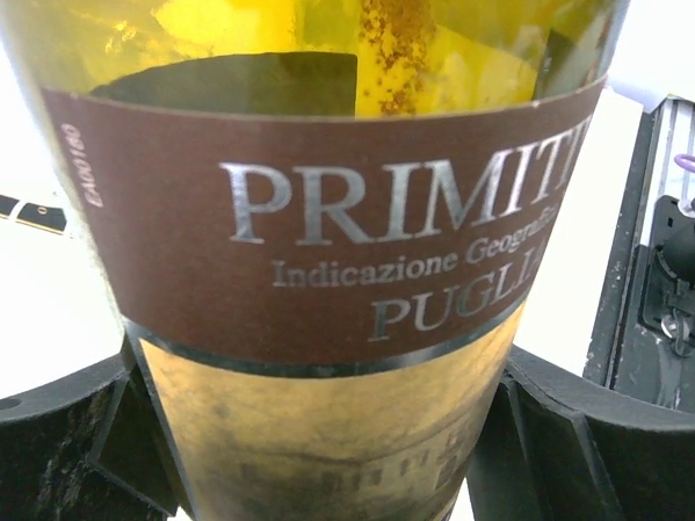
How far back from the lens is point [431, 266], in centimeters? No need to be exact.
roughly 5 centimeters
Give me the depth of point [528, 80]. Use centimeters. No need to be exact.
roughly 5 centimeters
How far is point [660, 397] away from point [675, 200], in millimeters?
roughly 275 millimeters
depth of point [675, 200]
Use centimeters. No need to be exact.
roughly 58 centimeters
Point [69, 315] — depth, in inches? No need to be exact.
roughly 17 inches
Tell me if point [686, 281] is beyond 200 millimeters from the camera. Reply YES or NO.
YES
